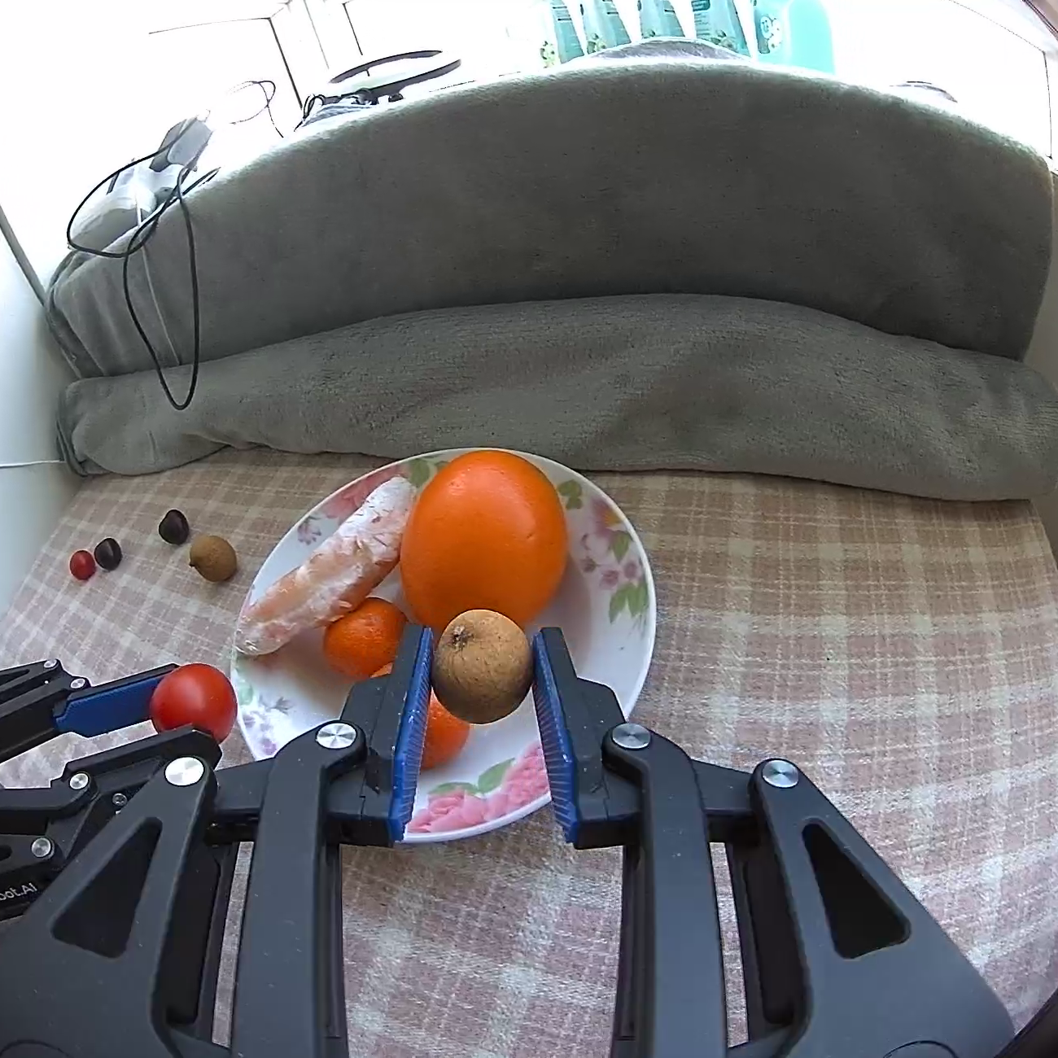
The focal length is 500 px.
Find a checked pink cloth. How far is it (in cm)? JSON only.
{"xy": [798, 618], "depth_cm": 17.9}
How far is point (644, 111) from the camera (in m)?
0.16
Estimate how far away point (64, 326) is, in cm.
37.1
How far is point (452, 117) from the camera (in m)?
0.19
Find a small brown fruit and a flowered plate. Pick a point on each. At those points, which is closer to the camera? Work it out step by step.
Small brown fruit: pixel (481, 664), depth ≈ 10.9 cm
Flowered plate: pixel (624, 561), depth ≈ 18.7 cm
Compare the depths: 10.9 < 18.7
Answer: small brown fruit
